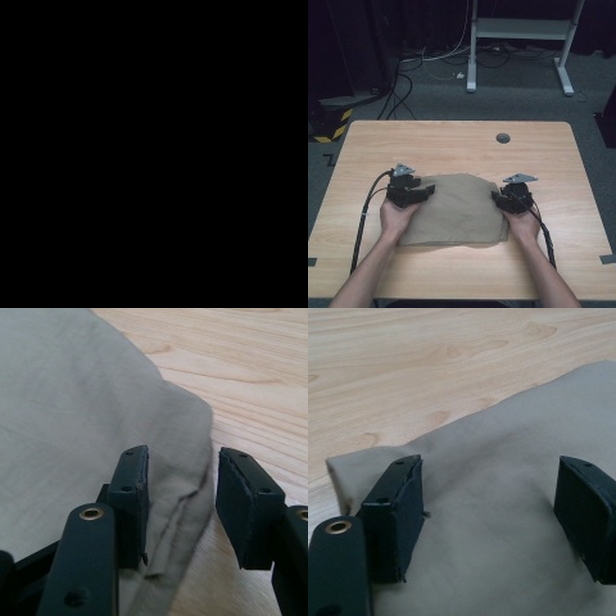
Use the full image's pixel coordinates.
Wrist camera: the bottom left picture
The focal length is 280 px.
**Check the photo: how much farther is point [268, 370] than the folded hem near [191, 481]?**
0.049 m.

**Depth to point [149, 563], please.**
0.087 m.

**For the log: distance between the folded hem near [191, 481] and point [189, 511]?**
0.011 m.

**How long would a straight line from point [126, 330] to point [209, 502] be?**
0.134 m.

**When you look at this photo, can you tell me which of the two, point [15, 349] or point [189, 511], is positioned farther away from the camera that took it?**
Point [15, 349].

**Give the depth of point [163, 550] relative to the camera.**
0.089 m.

**How far into the scene is point [209, 502], counting from the camera?**
0.098 m.

**distance from camera to point [126, 330]?**
0.180 m.

